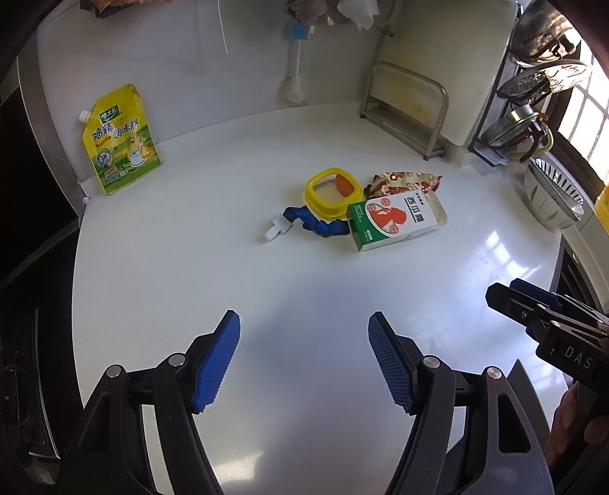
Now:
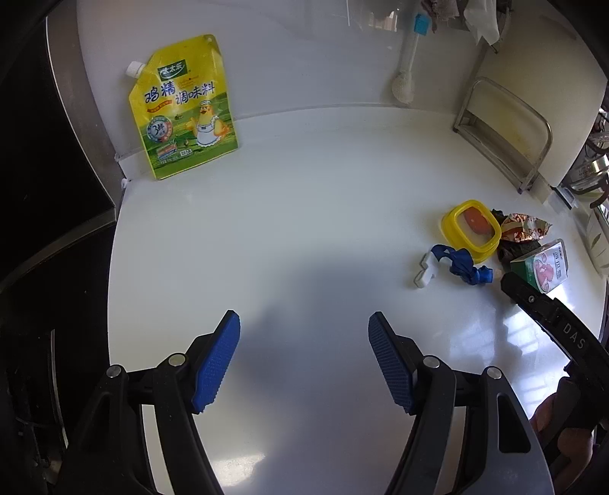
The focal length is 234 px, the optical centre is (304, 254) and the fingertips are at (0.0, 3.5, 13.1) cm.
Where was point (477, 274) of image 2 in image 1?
[324, 225]
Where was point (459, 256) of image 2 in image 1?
[301, 213]
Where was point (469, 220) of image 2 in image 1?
[337, 186]
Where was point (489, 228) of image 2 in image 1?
[351, 188]
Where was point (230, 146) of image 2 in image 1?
[155, 164]
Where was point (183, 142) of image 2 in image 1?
[121, 165]
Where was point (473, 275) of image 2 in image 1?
[318, 226]
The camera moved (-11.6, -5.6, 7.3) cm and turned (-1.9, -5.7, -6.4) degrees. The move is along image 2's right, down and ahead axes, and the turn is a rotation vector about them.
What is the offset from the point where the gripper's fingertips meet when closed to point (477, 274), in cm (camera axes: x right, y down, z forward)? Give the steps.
Same point in image 1: (324, 225)
Lens distortion: too large to triangulate
Depth ≈ 18.0 cm
Right of the camera ≈ 16.7 cm
Down from the camera ≈ 1.9 cm
Offset = (right, down, depth) - fingertips = (16.7, 1.9, 18.0) - (0.0, 3.5, 13.1) = (16.7, -1.6, 4.9) cm
Between the fingers? no
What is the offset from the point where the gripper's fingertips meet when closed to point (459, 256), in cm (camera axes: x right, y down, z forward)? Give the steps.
Same point in image 1: (301, 213)
Lens distortion: too large to triangulate
Depth ≈ 18.2 cm
Right of the camera ≈ 14.4 cm
Down from the camera ≈ 0.1 cm
Offset = (right, down, depth) - fingertips = (14.4, 0.1, 18.2) - (0.0, 3.5, 13.1) = (14.4, -3.4, 5.1) cm
Between the fingers? no
